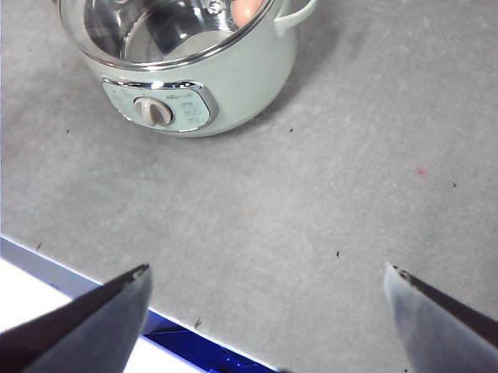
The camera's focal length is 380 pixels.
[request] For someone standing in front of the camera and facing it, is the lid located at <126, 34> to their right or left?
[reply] Right
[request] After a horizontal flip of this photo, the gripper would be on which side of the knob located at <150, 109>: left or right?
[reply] Left
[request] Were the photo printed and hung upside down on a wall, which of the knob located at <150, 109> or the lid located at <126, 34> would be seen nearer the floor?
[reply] The lid
